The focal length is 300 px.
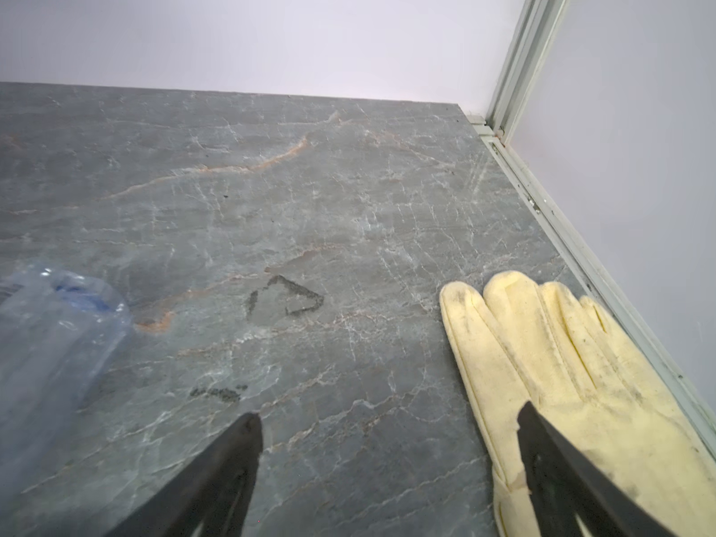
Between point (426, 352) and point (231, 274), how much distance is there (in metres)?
0.144

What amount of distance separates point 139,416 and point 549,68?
492 millimetres

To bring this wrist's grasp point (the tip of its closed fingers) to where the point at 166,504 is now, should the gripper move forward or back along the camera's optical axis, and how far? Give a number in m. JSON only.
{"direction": "back", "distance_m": 0.028}

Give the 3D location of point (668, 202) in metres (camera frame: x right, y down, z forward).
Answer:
(0.265, -0.052, 0.228)

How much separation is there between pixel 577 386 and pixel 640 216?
0.191 metres

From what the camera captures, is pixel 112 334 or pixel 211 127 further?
pixel 211 127

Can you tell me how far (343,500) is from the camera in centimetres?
14.8

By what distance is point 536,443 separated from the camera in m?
0.079

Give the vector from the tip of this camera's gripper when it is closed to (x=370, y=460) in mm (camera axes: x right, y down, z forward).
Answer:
(-2, 45, 62)

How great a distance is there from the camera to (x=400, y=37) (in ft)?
1.193

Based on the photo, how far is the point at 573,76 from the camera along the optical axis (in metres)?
0.310

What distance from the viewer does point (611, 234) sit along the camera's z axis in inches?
11.12

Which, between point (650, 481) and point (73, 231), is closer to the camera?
point (650, 481)

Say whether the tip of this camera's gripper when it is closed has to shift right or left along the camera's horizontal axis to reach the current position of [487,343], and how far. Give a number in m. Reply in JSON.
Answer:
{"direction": "right", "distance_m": 0.073}

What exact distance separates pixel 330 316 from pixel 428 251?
0.097 metres

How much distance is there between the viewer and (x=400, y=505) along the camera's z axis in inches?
5.78

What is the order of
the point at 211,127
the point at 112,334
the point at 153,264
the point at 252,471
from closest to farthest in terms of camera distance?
the point at 252,471 → the point at 112,334 → the point at 153,264 → the point at 211,127

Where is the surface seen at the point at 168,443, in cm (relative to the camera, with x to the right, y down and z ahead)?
(-9.2, 8.0, 16.2)

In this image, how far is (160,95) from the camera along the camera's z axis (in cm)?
37.2

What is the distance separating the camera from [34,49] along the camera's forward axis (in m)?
0.351

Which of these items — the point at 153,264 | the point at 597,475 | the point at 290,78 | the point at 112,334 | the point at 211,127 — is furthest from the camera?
the point at 290,78

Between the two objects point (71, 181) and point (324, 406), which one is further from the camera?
point (71, 181)

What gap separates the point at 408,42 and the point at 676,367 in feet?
1.404

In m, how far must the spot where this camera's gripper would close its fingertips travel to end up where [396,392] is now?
0.086

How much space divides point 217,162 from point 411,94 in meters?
0.274

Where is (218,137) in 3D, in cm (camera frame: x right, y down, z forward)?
(-14.3, -12.8, 32.6)

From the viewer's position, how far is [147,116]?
341mm
